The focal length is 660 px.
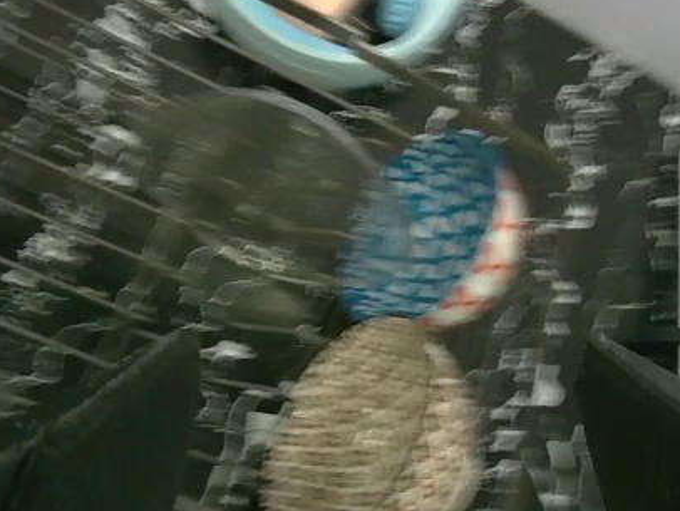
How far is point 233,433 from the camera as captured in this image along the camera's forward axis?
36.6cm

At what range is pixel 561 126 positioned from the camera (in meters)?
0.548

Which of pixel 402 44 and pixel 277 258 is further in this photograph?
pixel 402 44

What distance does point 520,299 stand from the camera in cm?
46.2

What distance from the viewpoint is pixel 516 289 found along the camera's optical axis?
1.523 ft

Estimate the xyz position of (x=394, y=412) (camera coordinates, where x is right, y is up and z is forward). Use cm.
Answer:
(2.4, -6.8, 28.2)

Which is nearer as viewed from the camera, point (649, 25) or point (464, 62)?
point (464, 62)

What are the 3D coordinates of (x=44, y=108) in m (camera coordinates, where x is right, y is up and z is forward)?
(-0.178, 0.089, 0.410)

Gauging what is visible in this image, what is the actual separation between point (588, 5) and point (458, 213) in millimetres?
362

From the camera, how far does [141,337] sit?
1.221 ft

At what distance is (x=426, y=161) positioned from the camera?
1.217 feet

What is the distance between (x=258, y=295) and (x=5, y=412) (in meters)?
0.145

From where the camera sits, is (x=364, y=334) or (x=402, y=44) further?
(x=402, y=44)

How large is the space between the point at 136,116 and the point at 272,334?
0.540 ft

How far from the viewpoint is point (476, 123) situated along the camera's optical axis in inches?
20.30

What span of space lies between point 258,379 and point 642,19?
1.540 ft

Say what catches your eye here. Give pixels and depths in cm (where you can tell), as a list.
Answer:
- blue patterned bowl (436, 225): 34.4 cm
- clear glass plate (252, 166)
- cream speckled bowl (370, 436): 28.0 cm

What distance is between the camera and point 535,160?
1.715 ft
